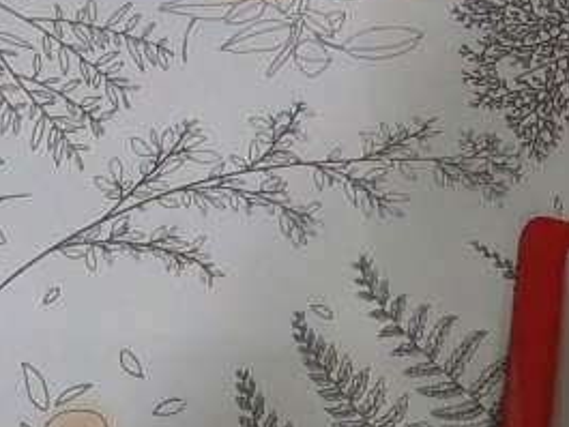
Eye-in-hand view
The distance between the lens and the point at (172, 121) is 196 mm.
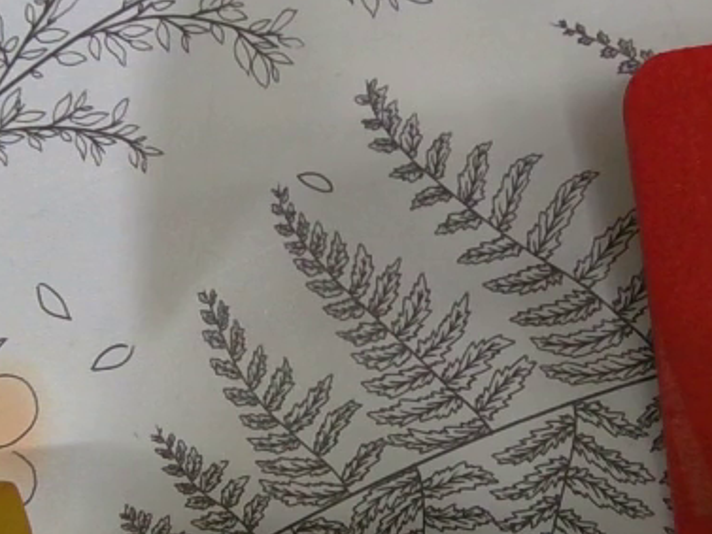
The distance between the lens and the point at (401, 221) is 103 mm.
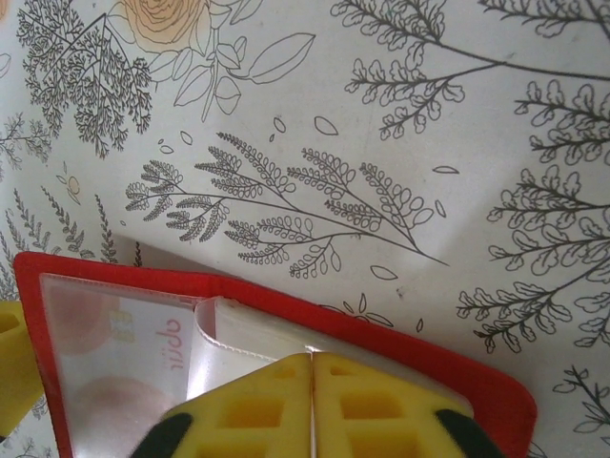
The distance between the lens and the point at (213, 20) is 98 mm.
